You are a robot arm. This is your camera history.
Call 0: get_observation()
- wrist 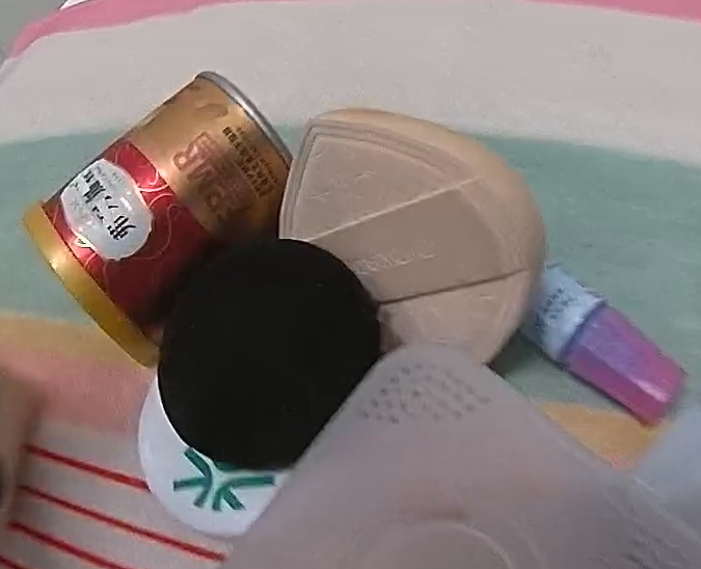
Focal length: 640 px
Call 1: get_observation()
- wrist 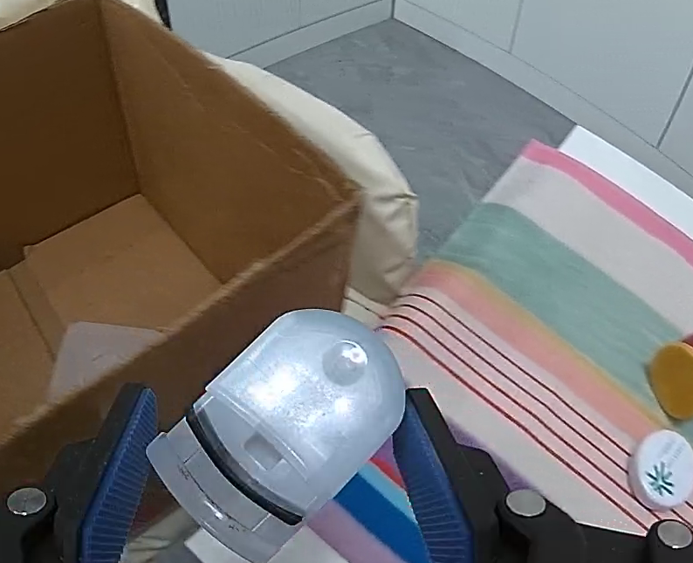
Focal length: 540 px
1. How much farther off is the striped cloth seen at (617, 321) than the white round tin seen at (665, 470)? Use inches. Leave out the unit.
3.4
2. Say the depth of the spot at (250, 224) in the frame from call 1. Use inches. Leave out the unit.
13.0
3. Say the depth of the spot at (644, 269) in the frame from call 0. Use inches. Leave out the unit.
6.3
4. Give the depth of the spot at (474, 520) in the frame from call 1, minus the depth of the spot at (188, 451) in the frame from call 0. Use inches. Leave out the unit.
-2.8
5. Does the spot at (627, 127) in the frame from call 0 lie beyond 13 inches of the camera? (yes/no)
No
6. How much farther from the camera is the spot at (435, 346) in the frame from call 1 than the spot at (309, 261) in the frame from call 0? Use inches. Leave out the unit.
8.9
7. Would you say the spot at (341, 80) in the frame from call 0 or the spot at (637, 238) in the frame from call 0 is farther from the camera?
spot at (341, 80) in the frame from call 0
